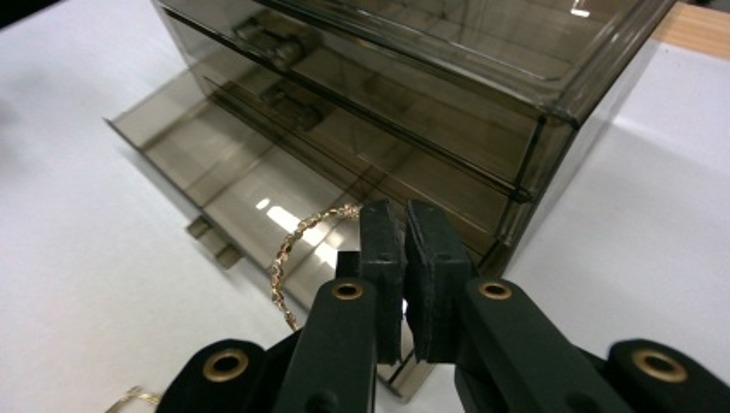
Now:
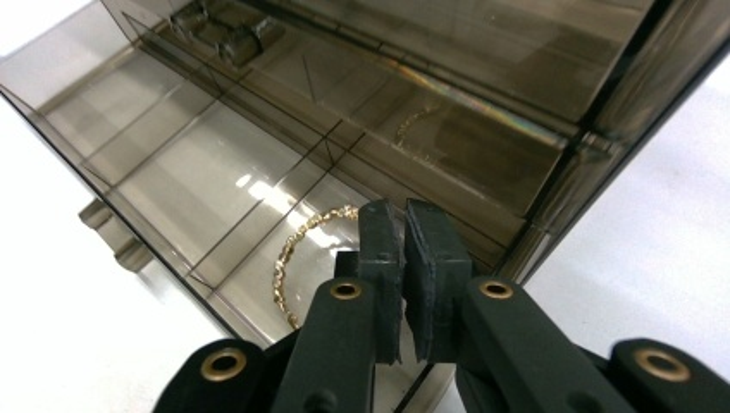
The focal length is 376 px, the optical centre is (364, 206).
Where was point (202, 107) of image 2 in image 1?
[263, 150]
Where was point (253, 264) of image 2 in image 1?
[307, 267]
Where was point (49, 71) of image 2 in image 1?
[151, 121]
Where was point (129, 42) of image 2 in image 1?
[205, 97]
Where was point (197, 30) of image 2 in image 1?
[275, 103]
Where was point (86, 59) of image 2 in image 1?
[175, 111]
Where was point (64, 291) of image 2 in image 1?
[170, 284]
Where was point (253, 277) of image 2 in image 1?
[307, 276]
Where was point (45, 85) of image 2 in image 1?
[148, 131]
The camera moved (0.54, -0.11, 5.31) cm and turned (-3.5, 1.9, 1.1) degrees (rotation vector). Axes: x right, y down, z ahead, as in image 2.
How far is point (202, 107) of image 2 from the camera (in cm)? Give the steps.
Match in image 1: (263, 150)
Lens distortion: small
With the camera's turn undone = (263, 150) rotated by (3.5, -1.9, -1.1) degrees = (247, 128)
Shift in x = 247 − 202 = 45 px
Pixels from centre = 247 − 364 = -117 px
Depth = (focal length × move right − pixels from centre × move ahead) ÷ shift = (376 × 0.54 − (-117) × 5.31) ÷ 45 = (203.04 − (-621.27)) ÷ 45 = 824.31 ÷ 45 = 18.3 cm
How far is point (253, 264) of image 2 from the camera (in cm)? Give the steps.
Match in image 1: (307, 267)
Lens distortion: small
With the camera's turn undone = (307, 267) rotated by (3.5, -1.9, -1.1) degrees = (296, 245)
Shift in x = 296 − 253 = 43 px
Pixels from centre = 296 − 364 = -68 px
Depth = (focal length × move right − pixels from centre × move ahead) ÷ shift = (376 × 0.54 − (-68) × 5.31) ÷ 43 = (203.04 − (-361.08)) ÷ 43 = 564.12 ÷ 43 = 13.1 cm
